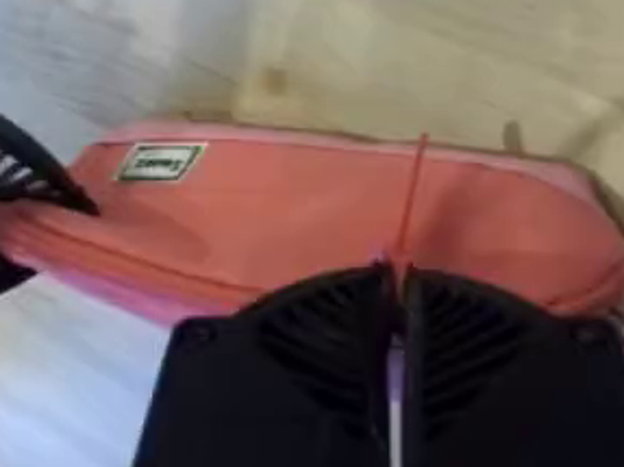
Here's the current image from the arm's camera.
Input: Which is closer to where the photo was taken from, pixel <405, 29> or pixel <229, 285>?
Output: pixel <229, 285>
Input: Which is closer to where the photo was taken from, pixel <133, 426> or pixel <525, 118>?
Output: pixel <525, 118>
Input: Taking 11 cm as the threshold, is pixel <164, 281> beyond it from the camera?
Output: yes
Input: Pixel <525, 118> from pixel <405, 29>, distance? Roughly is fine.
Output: 6 cm
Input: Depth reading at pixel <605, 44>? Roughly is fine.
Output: 26 cm
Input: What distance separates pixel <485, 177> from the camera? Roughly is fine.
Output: 24 cm
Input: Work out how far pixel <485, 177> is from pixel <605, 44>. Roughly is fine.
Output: 6 cm
